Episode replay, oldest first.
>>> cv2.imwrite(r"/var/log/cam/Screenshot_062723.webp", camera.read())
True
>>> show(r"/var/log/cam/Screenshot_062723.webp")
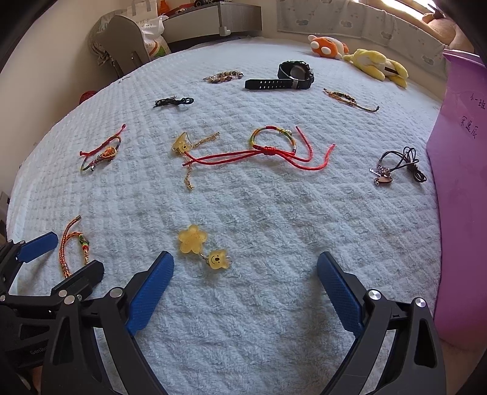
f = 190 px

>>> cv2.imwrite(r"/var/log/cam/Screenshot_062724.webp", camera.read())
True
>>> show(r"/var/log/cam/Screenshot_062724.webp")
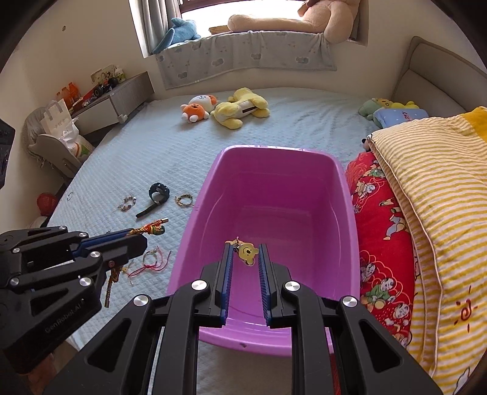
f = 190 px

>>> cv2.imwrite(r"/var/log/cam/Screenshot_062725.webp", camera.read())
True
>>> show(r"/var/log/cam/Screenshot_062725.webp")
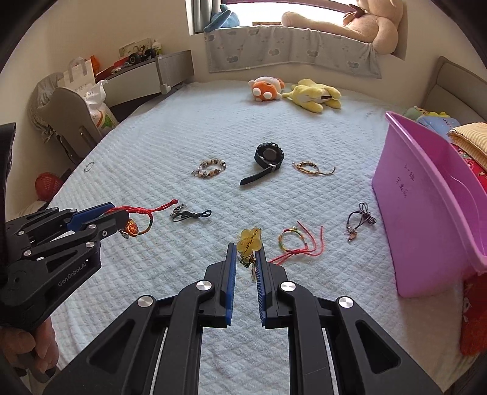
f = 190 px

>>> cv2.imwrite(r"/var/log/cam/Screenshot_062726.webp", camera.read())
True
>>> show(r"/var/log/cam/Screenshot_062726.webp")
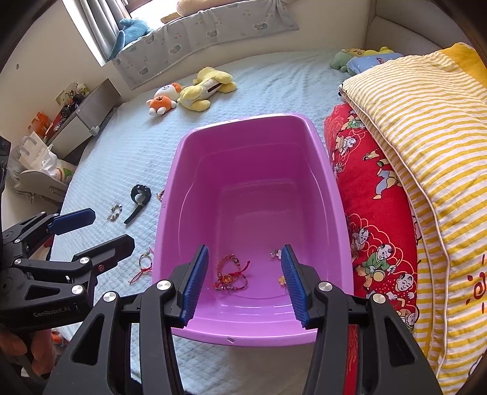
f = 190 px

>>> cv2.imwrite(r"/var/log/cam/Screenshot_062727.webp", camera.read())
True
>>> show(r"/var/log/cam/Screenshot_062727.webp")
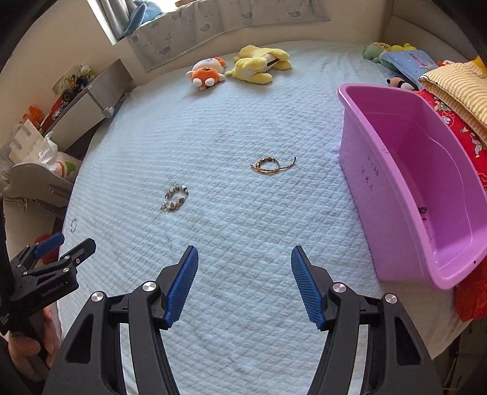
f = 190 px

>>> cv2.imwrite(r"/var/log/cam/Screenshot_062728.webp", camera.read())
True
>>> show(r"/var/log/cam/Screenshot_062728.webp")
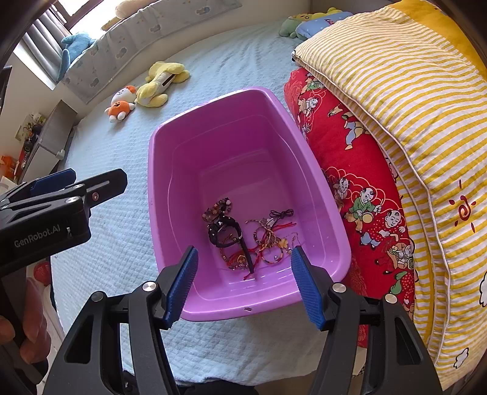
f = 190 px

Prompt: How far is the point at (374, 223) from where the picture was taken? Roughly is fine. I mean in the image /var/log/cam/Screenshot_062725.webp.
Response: 12 inches

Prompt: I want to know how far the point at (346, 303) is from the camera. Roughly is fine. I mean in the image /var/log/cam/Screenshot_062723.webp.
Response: 3 inches

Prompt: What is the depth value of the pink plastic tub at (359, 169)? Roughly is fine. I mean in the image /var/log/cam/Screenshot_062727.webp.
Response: 11 inches

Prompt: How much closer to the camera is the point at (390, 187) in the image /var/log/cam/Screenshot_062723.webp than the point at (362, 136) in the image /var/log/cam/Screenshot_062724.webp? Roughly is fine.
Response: 20 inches

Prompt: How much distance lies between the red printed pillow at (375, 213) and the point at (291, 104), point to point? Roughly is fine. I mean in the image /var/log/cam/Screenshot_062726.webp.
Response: 21 inches

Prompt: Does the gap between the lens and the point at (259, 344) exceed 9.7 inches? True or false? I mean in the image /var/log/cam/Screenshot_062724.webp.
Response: False

